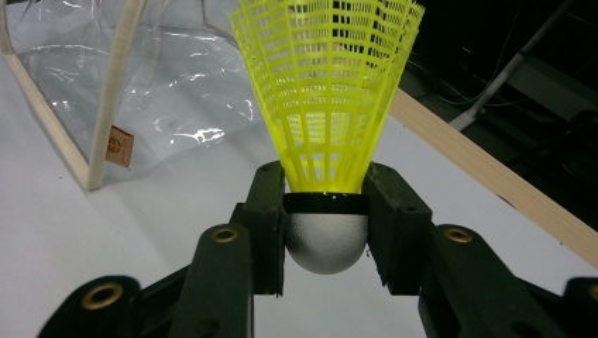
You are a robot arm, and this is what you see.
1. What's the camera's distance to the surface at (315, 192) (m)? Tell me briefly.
Maybe 0.083 metres.
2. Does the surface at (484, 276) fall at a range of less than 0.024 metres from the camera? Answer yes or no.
no
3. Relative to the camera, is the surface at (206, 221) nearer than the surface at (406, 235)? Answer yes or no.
no
